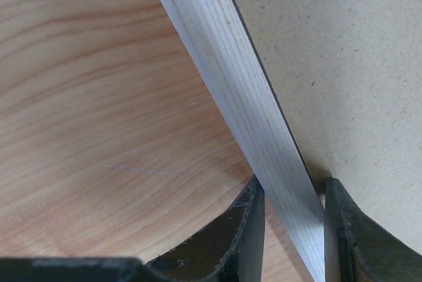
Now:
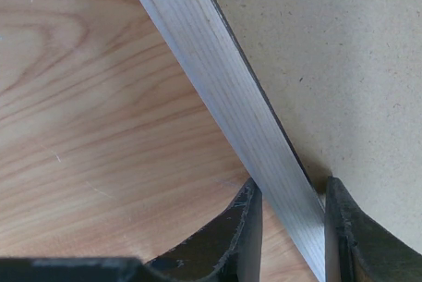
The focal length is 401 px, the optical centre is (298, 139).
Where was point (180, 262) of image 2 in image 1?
on the gripper
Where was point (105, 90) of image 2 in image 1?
out of view
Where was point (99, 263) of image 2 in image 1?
on the gripper
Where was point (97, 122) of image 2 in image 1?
out of view
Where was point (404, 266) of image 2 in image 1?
on the gripper
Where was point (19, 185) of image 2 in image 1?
out of view
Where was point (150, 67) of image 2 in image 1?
out of view
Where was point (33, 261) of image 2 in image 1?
on the gripper
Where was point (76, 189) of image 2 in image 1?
out of view
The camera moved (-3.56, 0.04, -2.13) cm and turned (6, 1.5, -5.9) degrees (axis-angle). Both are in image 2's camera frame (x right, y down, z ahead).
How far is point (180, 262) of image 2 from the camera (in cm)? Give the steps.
In image 1: it moves with the camera, so can't triangulate
Depth by eye ≈ 7.3 cm
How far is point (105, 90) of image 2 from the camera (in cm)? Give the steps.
In image 1: out of view, so can't triangulate
Depth by eye ≈ 12.1 cm
